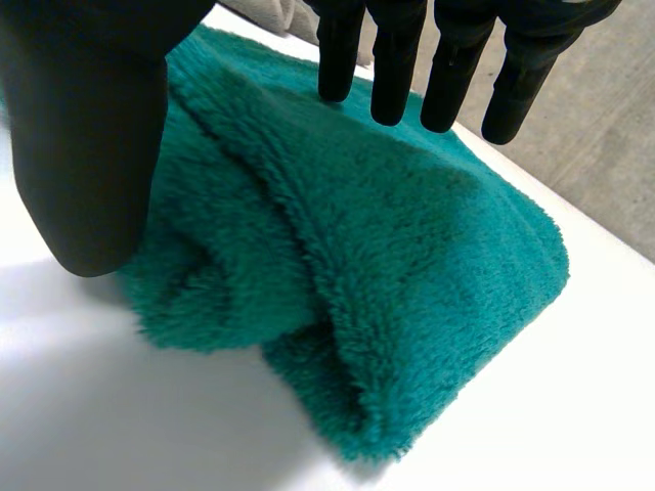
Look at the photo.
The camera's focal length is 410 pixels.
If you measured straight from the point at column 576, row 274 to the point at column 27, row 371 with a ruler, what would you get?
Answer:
About 354mm apart.
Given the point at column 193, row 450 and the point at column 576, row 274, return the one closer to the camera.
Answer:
Going with the point at column 193, row 450.
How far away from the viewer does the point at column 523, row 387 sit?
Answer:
Depth: 164mm.
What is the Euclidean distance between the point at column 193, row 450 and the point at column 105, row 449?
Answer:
About 19mm.
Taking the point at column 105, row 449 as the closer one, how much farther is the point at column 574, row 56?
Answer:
Around 554mm, I think.
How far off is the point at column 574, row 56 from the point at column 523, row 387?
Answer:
Roughly 678mm.
